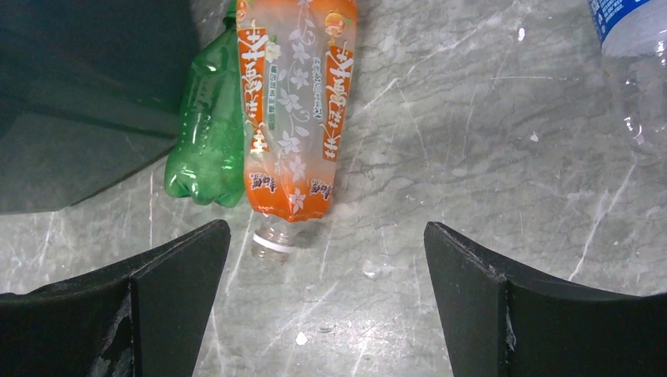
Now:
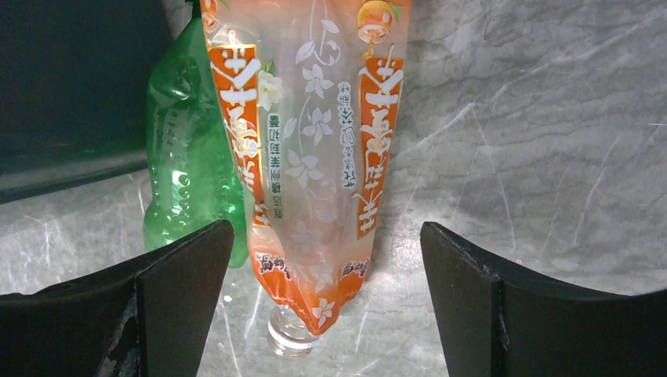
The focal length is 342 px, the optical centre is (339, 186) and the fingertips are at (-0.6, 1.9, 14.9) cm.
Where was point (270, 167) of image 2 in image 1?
[269, 96]
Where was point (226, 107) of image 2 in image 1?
[245, 63]
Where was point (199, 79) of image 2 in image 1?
[227, 58]
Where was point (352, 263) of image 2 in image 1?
[319, 182]
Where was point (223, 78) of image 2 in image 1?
[245, 46]
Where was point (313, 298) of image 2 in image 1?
[290, 187]
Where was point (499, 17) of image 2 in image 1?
[407, 30]
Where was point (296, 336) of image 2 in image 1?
[276, 239]
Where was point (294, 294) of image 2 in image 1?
[276, 202]
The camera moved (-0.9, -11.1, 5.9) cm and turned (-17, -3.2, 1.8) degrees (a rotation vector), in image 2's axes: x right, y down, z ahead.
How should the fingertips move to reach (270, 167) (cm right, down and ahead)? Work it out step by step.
Same point in image 1: (269, 96)
Lens distortion: small
With the camera's turn undone = (269, 96) rotated by (17, 3.2, -1.8) degrees = (276, -21)
Parallax in y = -21 − 167 = -188 px
Pixels from centre = -21 − 186 = -207 px
Depth = (focal length × move down − pixels from centre × move ahead) / parallax = (342 × (-11.1) − (-207) × 5.9) / (-188) = (-3796.2 − (-1221.3)) / (-188) = -2574.9 / (-188) = 13.7 cm
Right of the camera = (x − centre x) × depth / focal length = (270 − 339) × 13.7 / 342 = -2.8 cm
Down from the camera = (y − centre y) × depth / focal length = (167 − 186) × 13.7 / 342 = -0.8 cm
Offset = (right, down, depth) − fingertips = (-2.8, -0.8, 13.7) − (-0.6, 1.9, 14.9) = (-2.2, -2.7, -1.2) cm
Between the fingers? no
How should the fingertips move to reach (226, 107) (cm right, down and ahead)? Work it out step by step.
Same point in image 1: (245, 63)
Lens distortion: small
With the camera's turn undone = (245, 63) rotated by (17, 3.2, -1.8) degrees = (245, -63)
Parallax in y = -63 − 107 = -170 px
Pixels from centre = -63 − 186 = -249 px
Depth = (focal length × move down − pixels from centre × move ahead) / parallax = (342 × (-11.1) − (-249) × 5.9) / (-170) = (-3796.2 − (-1469.1)) / (-170) = -2327.1 / (-170) = 13.7 cm
Right of the camera = (x − centre x) × depth / focal length = (226 − 339) × 13.7 / 342 = -4.5 cm
Down from the camera = (y − centre y) × depth / focal length = (107 − 186) × 13.7 / 342 = -3.2 cm
Offset = (right, down, depth) − fingertips = (-4.5, -3.2, 13.7) − (-0.6, 1.9, 14.9) = (-3.9, -5.1, -1.2) cm
Between the fingers? no
